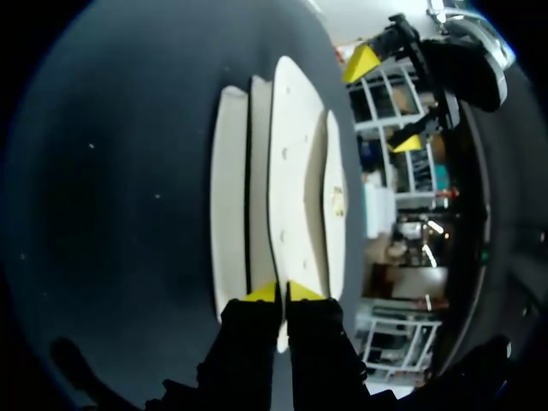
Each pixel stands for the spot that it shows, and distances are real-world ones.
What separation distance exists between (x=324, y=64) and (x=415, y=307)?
10.913ft

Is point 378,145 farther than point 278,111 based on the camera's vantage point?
Yes

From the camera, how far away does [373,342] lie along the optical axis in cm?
250.7

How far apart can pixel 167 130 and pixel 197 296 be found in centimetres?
11.6

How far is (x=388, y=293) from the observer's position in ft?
12.19

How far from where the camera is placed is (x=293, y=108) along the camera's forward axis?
108 mm

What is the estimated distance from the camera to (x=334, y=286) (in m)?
0.15

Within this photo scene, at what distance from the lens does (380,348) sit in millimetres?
2405

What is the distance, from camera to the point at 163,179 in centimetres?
9.5

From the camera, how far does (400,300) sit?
2.37m

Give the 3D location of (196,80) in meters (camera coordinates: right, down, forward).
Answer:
(-0.069, -0.107, 0.105)

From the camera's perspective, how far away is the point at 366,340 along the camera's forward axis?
276.6 cm

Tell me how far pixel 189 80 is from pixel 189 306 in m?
0.17

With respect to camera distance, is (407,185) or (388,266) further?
(388,266)

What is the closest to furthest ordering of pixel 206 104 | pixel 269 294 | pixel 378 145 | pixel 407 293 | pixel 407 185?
pixel 269 294 → pixel 206 104 → pixel 407 185 → pixel 378 145 → pixel 407 293

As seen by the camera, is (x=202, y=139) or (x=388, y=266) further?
(x=388, y=266)

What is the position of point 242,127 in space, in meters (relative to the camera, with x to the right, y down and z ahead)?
(-0.035, -0.074, 0.143)

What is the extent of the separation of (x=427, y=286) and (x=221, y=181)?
4861 mm

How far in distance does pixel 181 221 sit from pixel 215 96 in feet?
0.34

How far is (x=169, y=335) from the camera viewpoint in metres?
0.09

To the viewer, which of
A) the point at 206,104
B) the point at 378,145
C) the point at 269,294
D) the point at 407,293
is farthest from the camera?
the point at 407,293

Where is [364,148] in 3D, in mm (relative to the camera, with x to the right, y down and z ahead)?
(1362, -1073, 2689)

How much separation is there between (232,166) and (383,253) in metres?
4.65
